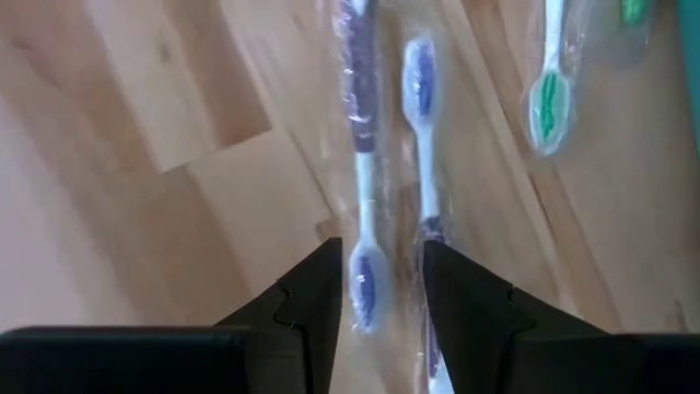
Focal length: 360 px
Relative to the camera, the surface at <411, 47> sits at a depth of 14.7 cm.
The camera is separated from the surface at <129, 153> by 13.5 cm.
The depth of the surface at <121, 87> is 13.4 cm.
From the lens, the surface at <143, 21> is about 13.5 cm away.
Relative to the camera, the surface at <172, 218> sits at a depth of 13.7 cm.
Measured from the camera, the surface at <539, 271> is 15.6 cm away.
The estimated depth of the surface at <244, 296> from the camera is 14.0 cm.
